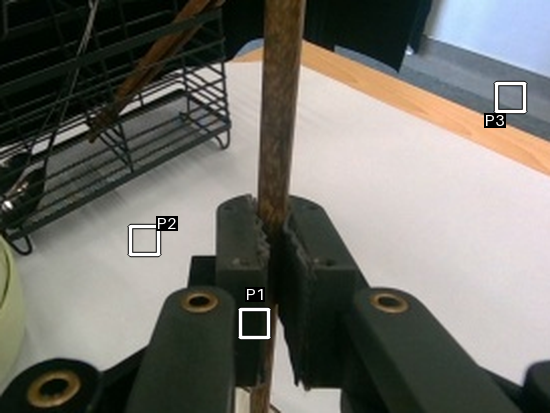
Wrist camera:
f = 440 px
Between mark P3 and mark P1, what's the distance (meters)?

It's about 1.873 m.

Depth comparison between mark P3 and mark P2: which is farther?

It would be mark P3.

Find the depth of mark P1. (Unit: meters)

Somewhere near 0.075 m.

